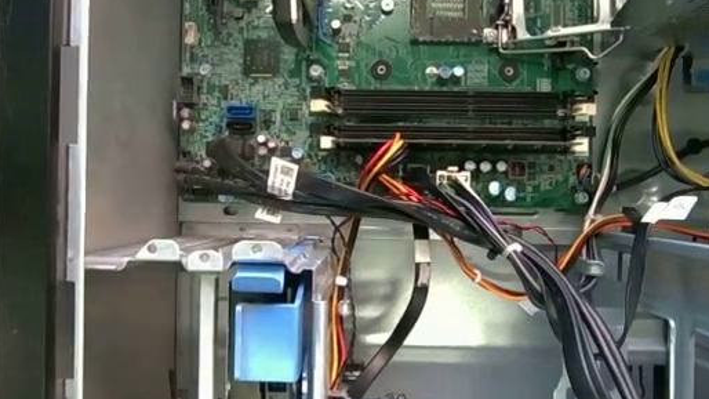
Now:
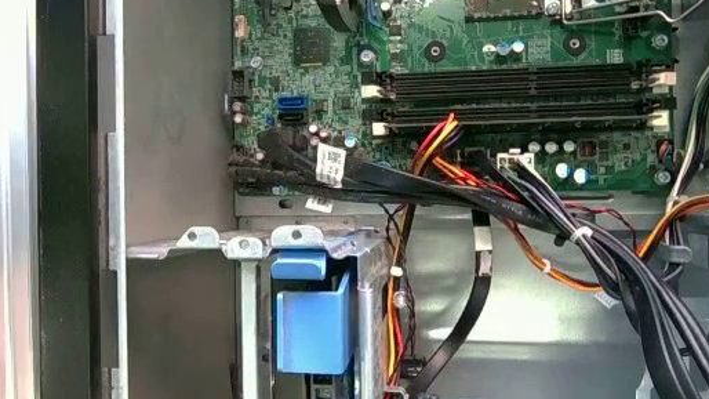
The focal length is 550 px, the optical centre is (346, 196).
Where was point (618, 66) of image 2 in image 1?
[546, 95]
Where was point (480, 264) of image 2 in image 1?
[419, 275]
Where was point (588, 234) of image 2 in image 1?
[518, 249]
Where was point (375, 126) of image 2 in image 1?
[323, 139]
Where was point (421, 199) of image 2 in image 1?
[367, 213]
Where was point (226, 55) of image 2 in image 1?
[174, 61]
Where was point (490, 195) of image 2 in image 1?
[431, 211]
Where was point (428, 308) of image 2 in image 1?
[365, 314]
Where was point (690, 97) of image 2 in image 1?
[606, 126]
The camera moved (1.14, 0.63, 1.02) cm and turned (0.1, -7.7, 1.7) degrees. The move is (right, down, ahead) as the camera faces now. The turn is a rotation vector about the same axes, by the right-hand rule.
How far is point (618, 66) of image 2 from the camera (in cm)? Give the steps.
In image 1: (546, 95)
Lens distortion: small
Corrected for the turn = (546, 95) rotated by (-0.1, 7.7, -1.7) degrees = (631, 82)
Parallax in y = 82 − 66 = 16 px
Pixels from centre = 82 − 196 = -114 px
Depth = (focal length × move down − pixels from centre × move ahead) / parallax = (550 × 0.63 − (-114) × 1.02) / 16 = (346.5 − (-116.28)) / 16 = 462.78 / 16 = 28.9 cm
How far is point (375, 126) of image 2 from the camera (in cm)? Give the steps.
In image 1: (323, 139)
Lens distortion: small
Corrected for the turn = (323, 139) rotated by (-0.1, 7.7, -1.7) degrees = (395, 139)
Parallax in x = 395 − 375 = 20 px
Pixels from centre = 395 − 346 = 49 px
Depth = (focal length × move right − pixels from centre × move ahead) / parallax = (550 × 1.14 − 49 × 1.02) / 20 = (627 − 49.98) / 20 = 577.02 / 20 = 28.9 cm
